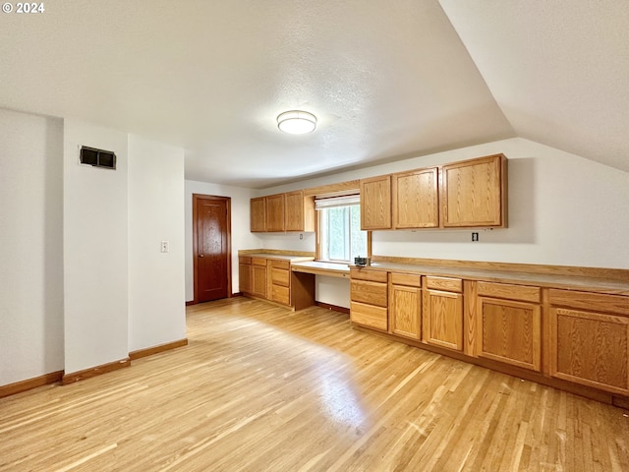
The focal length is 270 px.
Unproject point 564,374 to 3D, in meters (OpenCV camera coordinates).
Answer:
(2.05, 1.13, 2.22)

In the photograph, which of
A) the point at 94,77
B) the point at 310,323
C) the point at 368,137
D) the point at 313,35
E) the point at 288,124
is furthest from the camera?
the point at 310,323

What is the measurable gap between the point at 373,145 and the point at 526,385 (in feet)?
9.05

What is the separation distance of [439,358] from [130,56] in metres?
3.64

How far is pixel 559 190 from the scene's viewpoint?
8.77 ft

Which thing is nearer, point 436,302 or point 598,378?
point 598,378

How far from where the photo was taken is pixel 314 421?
1915mm

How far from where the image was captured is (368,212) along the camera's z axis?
3.78 meters

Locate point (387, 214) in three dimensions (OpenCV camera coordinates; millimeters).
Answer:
(966, -279, 3570)

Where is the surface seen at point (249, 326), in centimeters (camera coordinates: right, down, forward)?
(-94, 131, 391)

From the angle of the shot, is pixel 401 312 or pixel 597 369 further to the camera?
pixel 401 312

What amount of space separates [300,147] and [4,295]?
10.0 ft

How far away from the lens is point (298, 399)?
2168mm

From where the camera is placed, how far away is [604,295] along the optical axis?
6.74ft

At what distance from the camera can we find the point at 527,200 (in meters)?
2.84

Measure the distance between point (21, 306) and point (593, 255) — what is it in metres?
5.17

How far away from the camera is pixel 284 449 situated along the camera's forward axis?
5.44 ft

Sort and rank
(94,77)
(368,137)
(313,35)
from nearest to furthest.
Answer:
(313,35) → (94,77) → (368,137)

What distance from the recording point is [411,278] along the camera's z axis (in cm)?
314

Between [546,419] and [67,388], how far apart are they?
3855 millimetres

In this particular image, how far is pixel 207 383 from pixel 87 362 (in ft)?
3.96

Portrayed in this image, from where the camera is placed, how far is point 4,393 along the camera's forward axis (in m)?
2.26

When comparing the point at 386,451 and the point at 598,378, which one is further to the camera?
the point at 598,378
